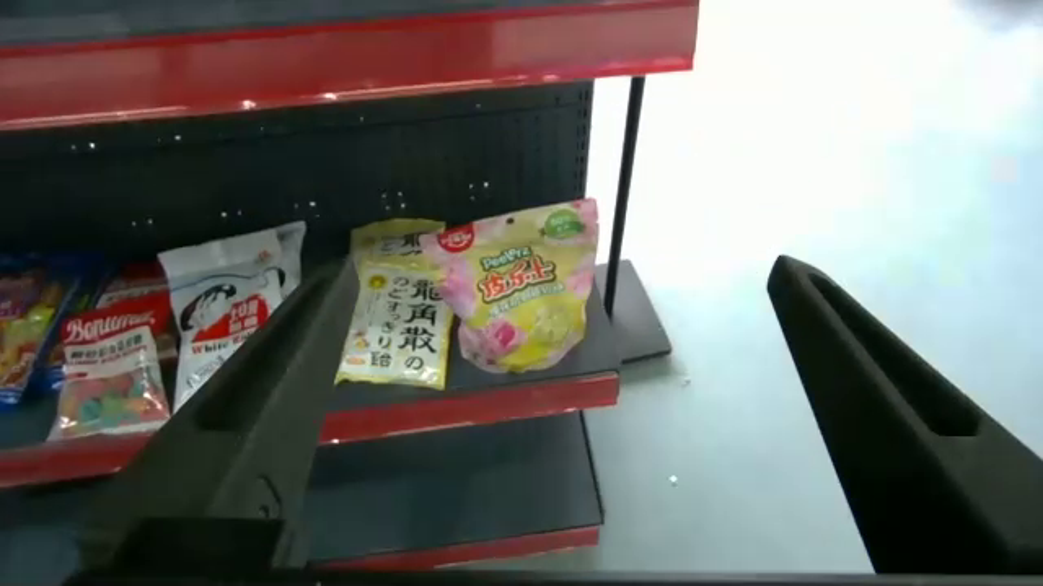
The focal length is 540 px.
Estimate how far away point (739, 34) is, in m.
1.927
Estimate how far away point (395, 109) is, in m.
0.662
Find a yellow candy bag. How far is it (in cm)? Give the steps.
Location: (512, 259)
Endpoints: (452, 307), (592, 276)
Span in the image = √((592 − 452)² + (307 − 276)²) = 143 px
Physical span ≈ 15.0 cm
Depth = focal length × physical span / span in the image = 540 × 15.0 / 143 = 56.6 cm
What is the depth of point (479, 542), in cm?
90.1
